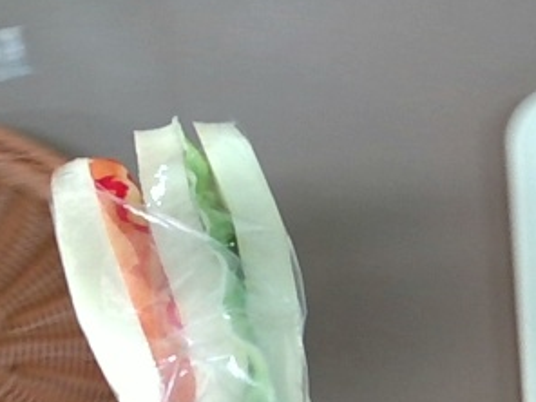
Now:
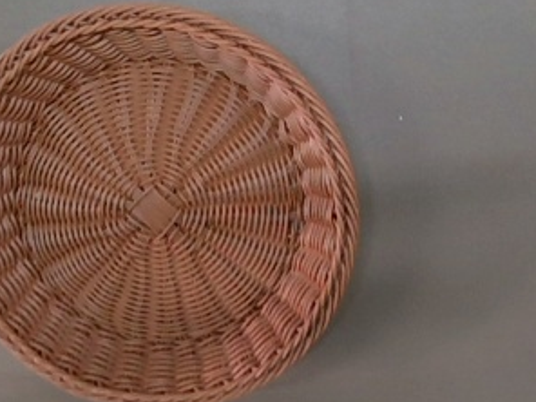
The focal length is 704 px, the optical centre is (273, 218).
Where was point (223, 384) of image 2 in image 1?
out of view
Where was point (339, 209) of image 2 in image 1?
hidden
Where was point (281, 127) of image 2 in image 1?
hidden
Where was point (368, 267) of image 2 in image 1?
out of view
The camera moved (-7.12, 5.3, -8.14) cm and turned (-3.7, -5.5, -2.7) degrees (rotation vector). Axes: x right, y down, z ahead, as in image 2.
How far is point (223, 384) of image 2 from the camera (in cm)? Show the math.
Match in image 1: out of view, so can't triangulate
Depth by eye ≈ 51.9 cm
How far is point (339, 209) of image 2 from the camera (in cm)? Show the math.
Match in image 1: hidden, so can't triangulate
Depth by eye ≈ 48.2 cm
